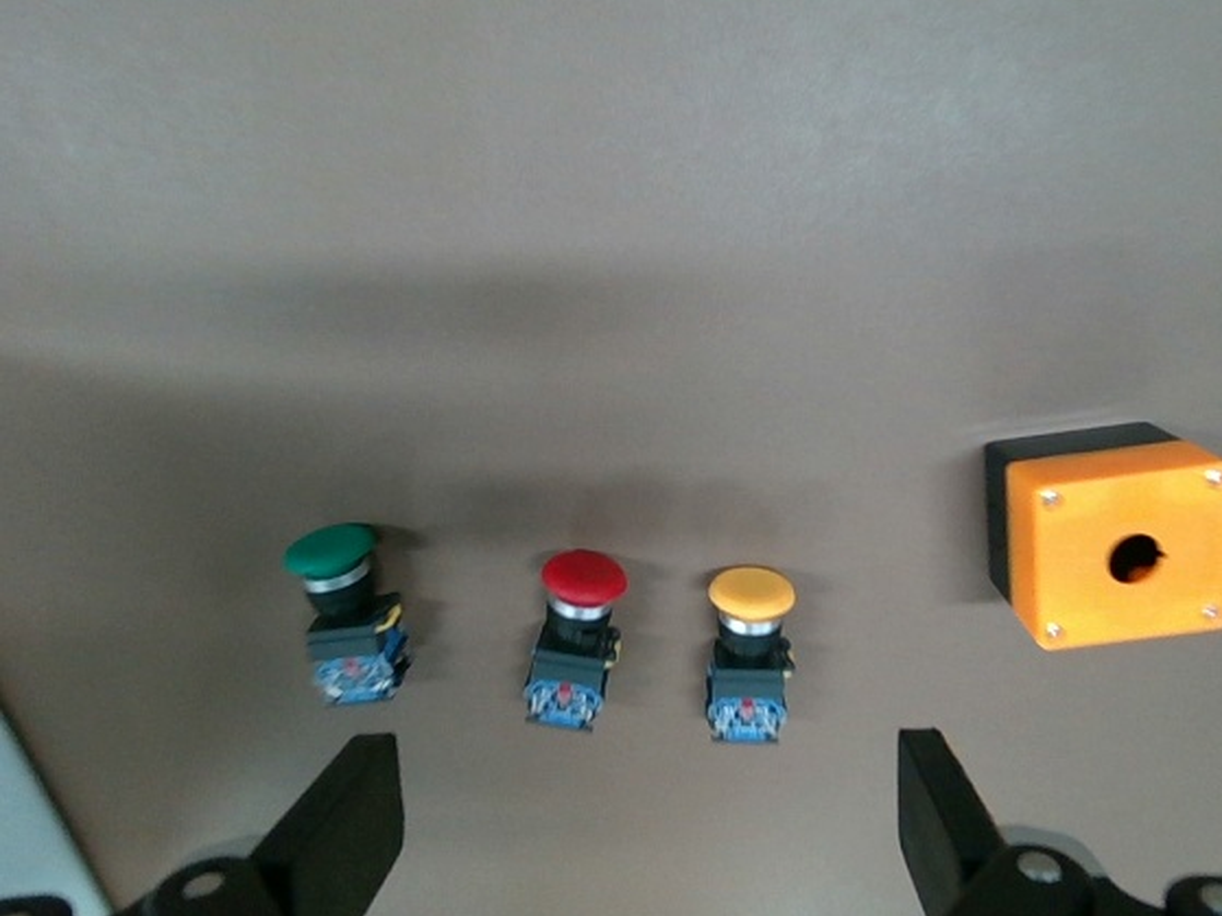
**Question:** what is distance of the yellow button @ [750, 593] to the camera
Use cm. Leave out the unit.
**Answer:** 37.8

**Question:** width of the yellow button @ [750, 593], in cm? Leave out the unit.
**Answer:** 3.8

